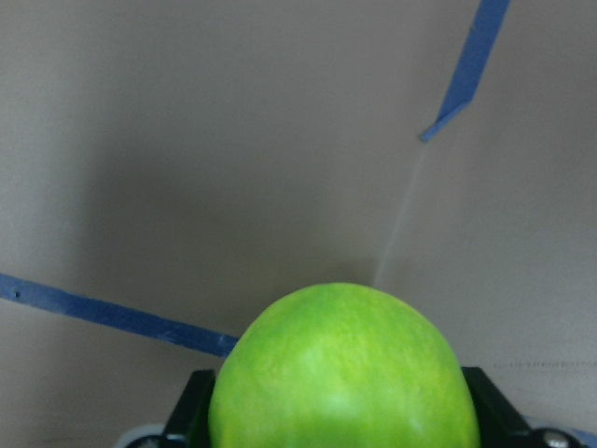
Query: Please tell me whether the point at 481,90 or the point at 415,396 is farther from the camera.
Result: The point at 481,90
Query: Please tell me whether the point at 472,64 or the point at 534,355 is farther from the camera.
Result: The point at 534,355
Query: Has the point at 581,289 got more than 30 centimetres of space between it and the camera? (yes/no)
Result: No
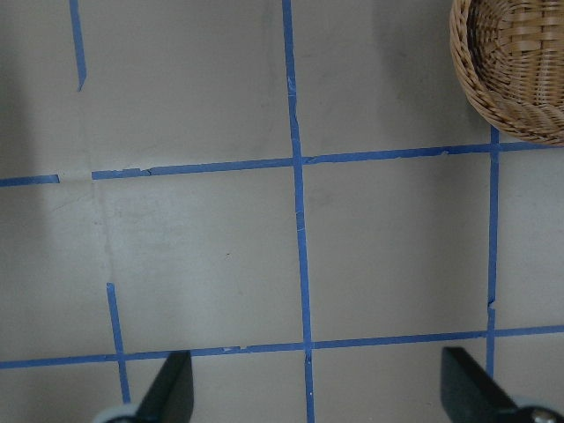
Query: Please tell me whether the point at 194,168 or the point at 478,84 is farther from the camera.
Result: The point at 194,168
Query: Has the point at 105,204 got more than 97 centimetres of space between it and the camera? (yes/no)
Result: No
